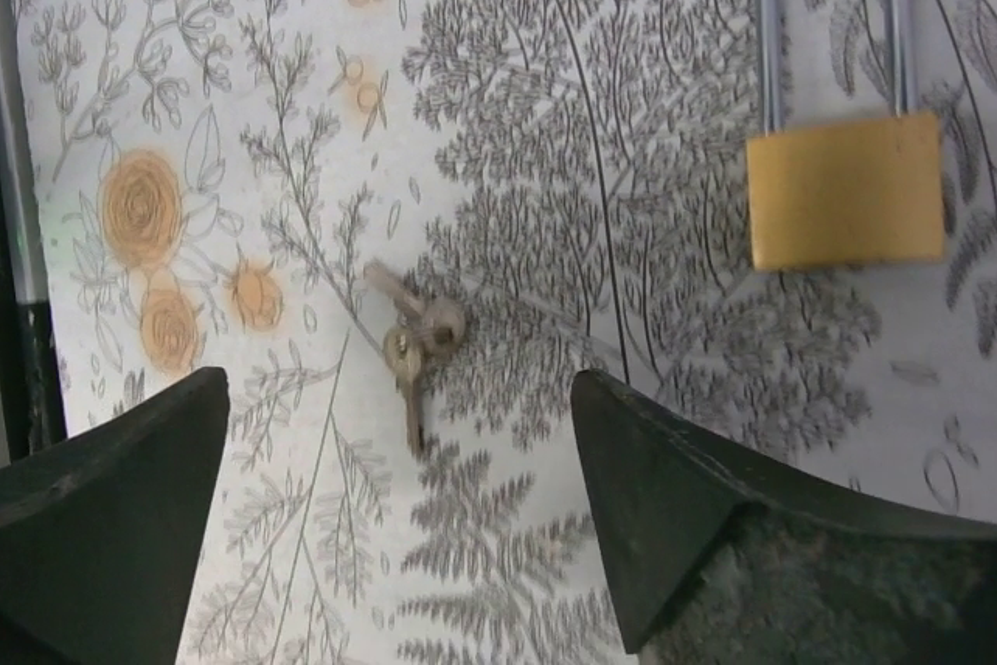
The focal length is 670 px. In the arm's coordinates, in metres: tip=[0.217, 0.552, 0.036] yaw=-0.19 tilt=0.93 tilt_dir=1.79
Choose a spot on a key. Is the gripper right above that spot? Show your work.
Key: at (404, 358)
Where the gripper would land: (450, 366)
Gap right in the picture ~ -0.013 m
Gap up in the picture ~ 0.002 m
Picture right, in the arm's axes = (cos(yaw), sin(yaw)) = (cos(-0.19), sin(-0.19)) = (0.982, -0.189)
Picture up, in the arm's axes = (-sin(yaw), cos(yaw)) = (0.189, 0.982)
Move = gap right * picture right + gap up * picture up = -0.013 * (0.982, -0.189) + 0.002 * (0.189, 0.982) = (-0.012, 0.004) m
Target = tip + move = (0.217, 0.552) + (-0.012, 0.004) = (0.205, 0.556) m
Distance to move = sqrt((-0.012)**2 + 0.004**2) = 0.013 m
Lined up (within 0.02 m)? 0.013 < 0.02, so yes
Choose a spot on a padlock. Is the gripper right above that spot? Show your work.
Padlock: at (844, 176)
Where the gripper would land: (450, 366)
Gap right in the picture ~ 0.084 m
Gap up in the picture ~ 0.041 m
Picture right, in the arm's axes = (cos(yaw), sin(yaw)) = (cos(-0.19), sin(-0.19)) = (0.982, -0.189)
Picture up, in the arm's axes = (-sin(yaw), cos(yaw)) = (0.189, 0.982)
Move = gap right * picture right + gap up * picture up = 0.084 * (0.982, -0.189) + 0.041 * (0.189, 0.982) = (0.090, 0.024) m
Target = tip + move = (0.217, 0.552) + (0.090, 0.024) = (0.307, 0.576) m
Distance to move = sqrt(0.090**2 + 0.024**2) = 0.093 m
Lined up (within 0.02 m)? 0.093 >= 0.02, so no
